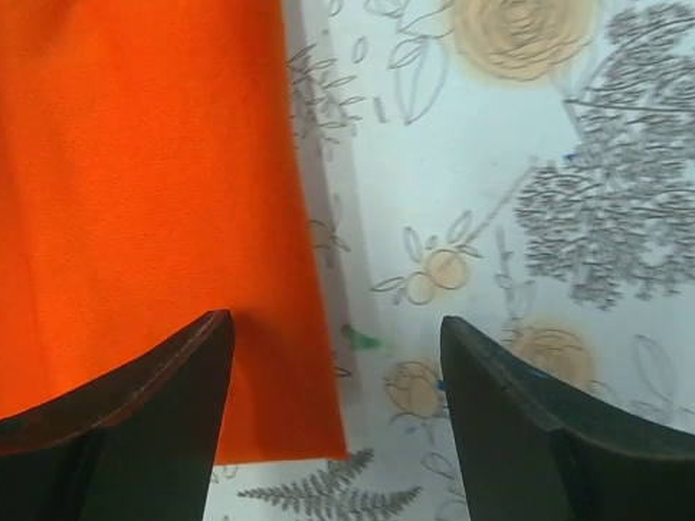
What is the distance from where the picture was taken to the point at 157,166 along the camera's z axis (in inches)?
6.31

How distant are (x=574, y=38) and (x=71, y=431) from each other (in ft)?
0.52

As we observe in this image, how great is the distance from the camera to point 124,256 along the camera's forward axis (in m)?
0.17

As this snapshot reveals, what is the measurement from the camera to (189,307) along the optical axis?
0.17m

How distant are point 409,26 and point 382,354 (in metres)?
0.10

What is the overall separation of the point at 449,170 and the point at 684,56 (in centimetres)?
7.1

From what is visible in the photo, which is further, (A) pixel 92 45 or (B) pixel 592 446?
(A) pixel 92 45

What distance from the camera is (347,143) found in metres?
0.17

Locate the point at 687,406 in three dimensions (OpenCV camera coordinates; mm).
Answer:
(99, 43, 164)

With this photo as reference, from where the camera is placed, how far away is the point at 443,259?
0.17 meters

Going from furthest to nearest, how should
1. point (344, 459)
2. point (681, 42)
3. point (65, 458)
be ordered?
point (344, 459) > point (681, 42) > point (65, 458)

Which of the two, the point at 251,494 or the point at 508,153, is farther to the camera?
the point at 251,494

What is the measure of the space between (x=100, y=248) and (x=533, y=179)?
12.9 centimetres

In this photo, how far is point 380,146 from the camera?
17.2cm

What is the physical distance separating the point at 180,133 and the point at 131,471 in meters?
0.10

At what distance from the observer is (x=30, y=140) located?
16.4 centimetres

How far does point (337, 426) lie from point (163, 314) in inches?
2.40

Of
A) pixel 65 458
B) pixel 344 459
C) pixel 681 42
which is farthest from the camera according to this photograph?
pixel 344 459

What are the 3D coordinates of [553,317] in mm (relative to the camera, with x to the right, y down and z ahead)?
(61, 17, 168)

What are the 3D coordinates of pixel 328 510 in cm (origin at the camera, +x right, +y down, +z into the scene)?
(-0.6, 8.2, 18.6)

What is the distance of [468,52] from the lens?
6.50 inches

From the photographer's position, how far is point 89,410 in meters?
0.08
